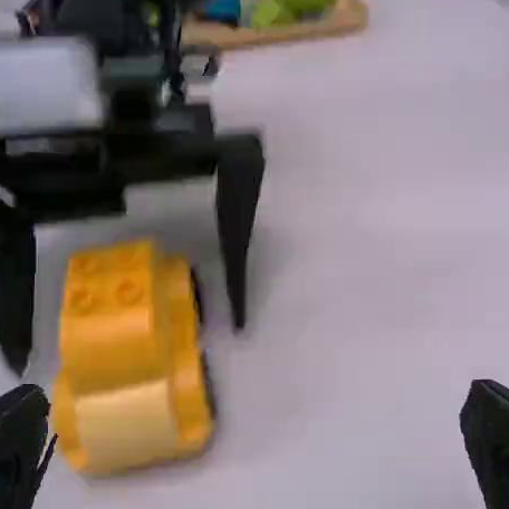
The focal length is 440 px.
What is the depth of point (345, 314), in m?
0.216
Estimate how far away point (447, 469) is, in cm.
16.4
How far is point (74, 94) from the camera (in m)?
0.124
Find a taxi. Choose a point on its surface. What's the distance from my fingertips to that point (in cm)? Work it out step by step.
Where the fingertips would meet: pixel (258, 406), depth ≈ 9.5 cm
Taxi: pixel (124, 358), depth ≈ 15.0 cm
Forward = object depth - fingertip depth = 15.0 - 9.5 = 5.5 cm
Right of the fingertips ≈ -4.5 cm
Down from the fingertips ≈ 0.4 cm
Straight-line distance = sqrt(forward^2 + right^2 + down^2) = sqrt(5.5^2 + (-4.5)^2 + 0.4^2) = 7.1 cm
